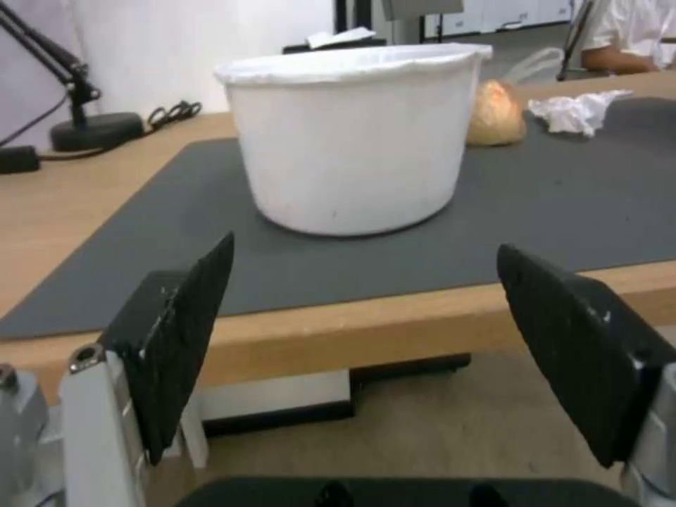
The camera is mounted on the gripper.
Of the pair point (128, 84) and point (415, 86), the one farther out is point (128, 84).
Of point (577, 487) and point (463, 339), nearest the camera position is point (577, 487).
The distance between the camera and point (367, 237) comes out to 11.1 inches.
In this image, the depth of point (126, 380) is roughly 3.1 inches.
Seen from the camera, point (2, 309) lies at a depth of 9.2 inches.
Measured in 3D, the distance from point (577, 487) to point (367, 237) is 9.1 inches.
The direct distance between point (128, 84) and point (463, 339) works out to 33.0 inches.
Point (126, 380) and point (2, 309) are 9.5 inches apart.
